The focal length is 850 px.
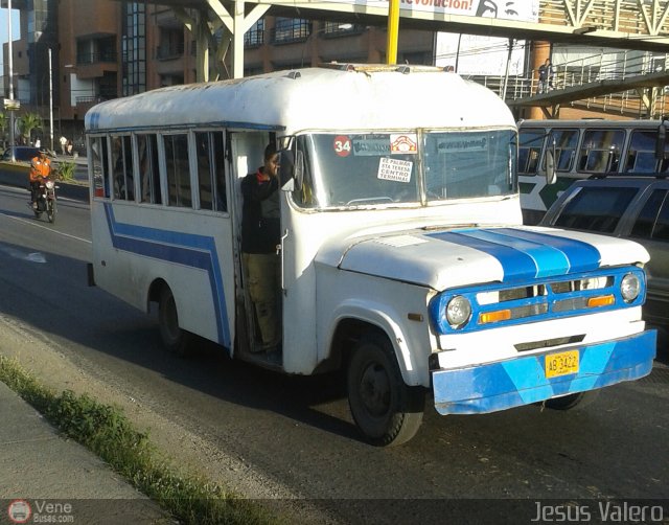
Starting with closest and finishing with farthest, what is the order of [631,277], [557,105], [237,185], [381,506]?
[381,506]
[631,277]
[237,185]
[557,105]

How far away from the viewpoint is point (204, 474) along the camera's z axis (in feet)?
17.4

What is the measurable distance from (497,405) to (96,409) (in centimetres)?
271

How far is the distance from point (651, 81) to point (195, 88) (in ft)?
67.9

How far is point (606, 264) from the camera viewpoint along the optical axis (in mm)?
5641

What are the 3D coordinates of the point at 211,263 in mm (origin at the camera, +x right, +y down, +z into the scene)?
(-1072, 5, 7387)

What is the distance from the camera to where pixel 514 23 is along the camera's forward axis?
2212 cm

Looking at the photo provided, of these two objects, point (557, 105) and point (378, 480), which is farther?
point (557, 105)

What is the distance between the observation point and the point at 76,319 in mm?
10398

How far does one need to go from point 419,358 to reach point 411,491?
0.80m

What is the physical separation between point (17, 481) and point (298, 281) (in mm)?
2372

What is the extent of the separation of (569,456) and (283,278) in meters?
2.39

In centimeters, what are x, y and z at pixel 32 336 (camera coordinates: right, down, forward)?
(-334, 82, 936)

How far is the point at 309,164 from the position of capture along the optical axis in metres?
6.26

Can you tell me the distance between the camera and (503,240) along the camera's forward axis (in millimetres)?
5812

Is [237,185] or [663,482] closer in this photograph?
[663,482]

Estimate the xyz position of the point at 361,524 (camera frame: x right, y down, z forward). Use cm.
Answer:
(15, 144, 464)

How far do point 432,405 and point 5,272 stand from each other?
30.5ft

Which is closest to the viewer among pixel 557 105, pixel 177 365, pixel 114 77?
pixel 177 365

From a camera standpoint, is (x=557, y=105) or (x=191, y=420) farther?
(x=557, y=105)

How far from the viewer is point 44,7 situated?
79375 mm

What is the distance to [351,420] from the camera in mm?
6438

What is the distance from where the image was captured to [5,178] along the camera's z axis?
37.7 m
